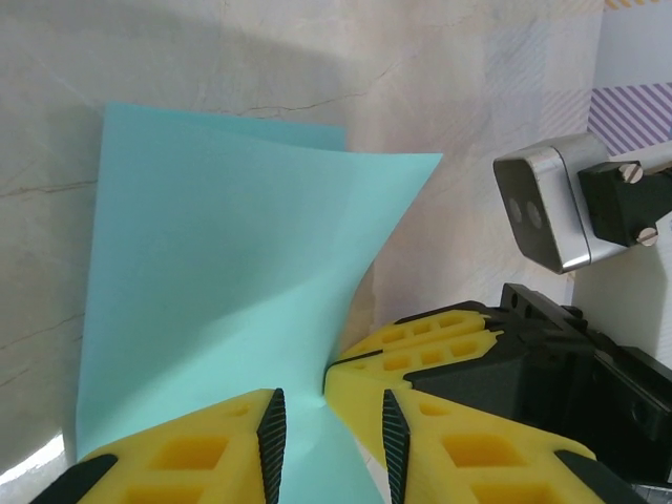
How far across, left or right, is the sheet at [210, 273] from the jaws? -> It's 0.032 m to the left.
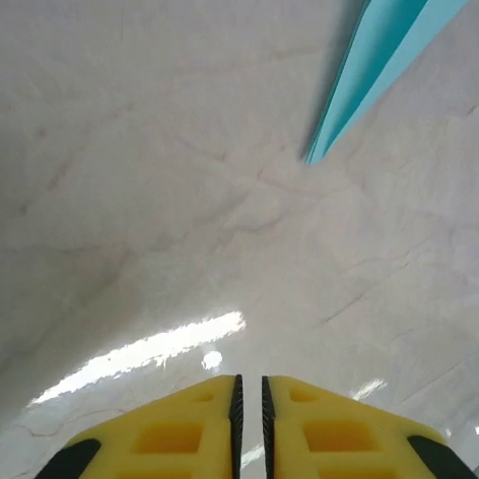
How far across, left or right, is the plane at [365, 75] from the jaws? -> It's 0.042 m to the right.
